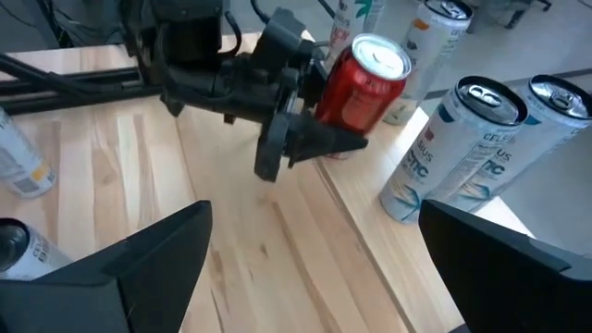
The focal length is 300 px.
To drag a selection box from the center of the lid seen at (379, 55) to the center of the silver-topped can seen at (477, 118) in top-origin pixel coordinates, would the y displacement be negative or positive?
=> Positive.
In a y-up frame laid over the photo, is the y component of the offset vector from the silver-topped can seen at (477, 118) toward the lid seen at (379, 55) positive or negative?
=> Positive.
If the silver-topped can seen at (477, 118) rolls and bumps the red can seen at (371, 70), does the red can seen at (371, 70) get pushed left or right as the camera sees it?
=> Left.
Interpolating halfway from the red can seen at (371, 70) toward the silver-topped can seen at (477, 118), is the new point to the right or left of where you started?
=> Right.
